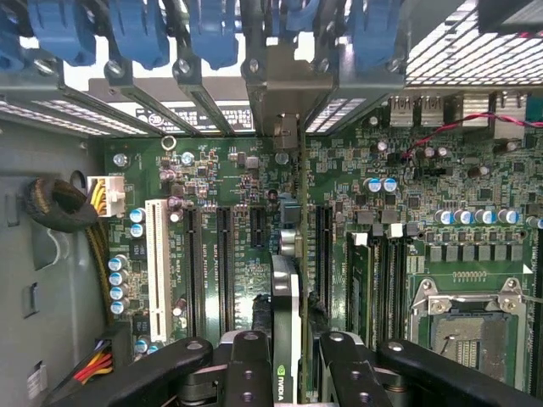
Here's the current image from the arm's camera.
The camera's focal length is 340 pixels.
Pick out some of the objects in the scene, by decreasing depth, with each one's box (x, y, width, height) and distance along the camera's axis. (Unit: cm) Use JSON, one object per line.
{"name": "black RAM slot", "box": [184, 209, 21, 128], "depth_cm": 21.0}
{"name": "black RAM slot", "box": [216, 208, 19, 127], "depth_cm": 20.9}
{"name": "black RAM slot", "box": [316, 206, 17, 111], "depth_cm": 20.9}
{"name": "black RAM slot", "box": [249, 207, 17, 41], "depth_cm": 20.8}
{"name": "silver cylindrical capacitor", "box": [526, 216, 17, 13], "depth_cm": 20.8}
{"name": "silver cylindrical capacitor", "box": [110, 298, 20, 17], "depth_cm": 20.6}
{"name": "silver cylindrical capacitor", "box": [109, 283, 20, 17], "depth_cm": 20.5}
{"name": "silver cylindrical capacitor", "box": [109, 270, 19, 16], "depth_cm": 20.5}
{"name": "silver cylindrical capacitor", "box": [108, 254, 20, 17], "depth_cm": 20.5}
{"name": "silver cylindrical capacitor", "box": [474, 209, 22, 16], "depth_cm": 20.4}
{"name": "silver cylindrical capacitor", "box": [454, 209, 19, 16], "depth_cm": 20.4}
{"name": "silver cylindrical capacitor", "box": [497, 209, 22, 15], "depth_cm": 20.4}
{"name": "silver cylindrical capacitor", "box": [363, 178, 19, 15], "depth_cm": 20.4}
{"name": "silver cylindrical capacitor", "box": [434, 209, 20, 16], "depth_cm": 20.3}
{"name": "white PCI slot", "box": [145, 199, 27, 144], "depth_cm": 20.1}
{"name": "blue plastic clip", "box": [189, 0, 49, 70], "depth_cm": 8.5}
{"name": "blue plastic clip", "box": [348, 0, 52, 72], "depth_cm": 8.4}
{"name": "blue plastic clip", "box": [28, 0, 68, 66], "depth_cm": 8.3}
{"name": "blue plastic clip", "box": [109, 0, 61, 70], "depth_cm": 8.2}

